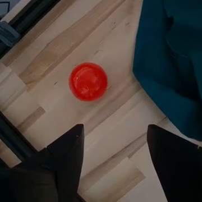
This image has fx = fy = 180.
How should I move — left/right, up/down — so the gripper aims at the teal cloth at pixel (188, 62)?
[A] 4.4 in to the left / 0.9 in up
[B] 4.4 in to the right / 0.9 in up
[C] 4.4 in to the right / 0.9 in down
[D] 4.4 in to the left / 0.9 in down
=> [B]
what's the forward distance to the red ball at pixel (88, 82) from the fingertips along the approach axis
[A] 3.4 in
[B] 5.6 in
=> [B]
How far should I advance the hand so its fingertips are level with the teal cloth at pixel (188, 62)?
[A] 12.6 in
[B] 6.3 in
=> [B]
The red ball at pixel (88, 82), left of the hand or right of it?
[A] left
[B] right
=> [A]
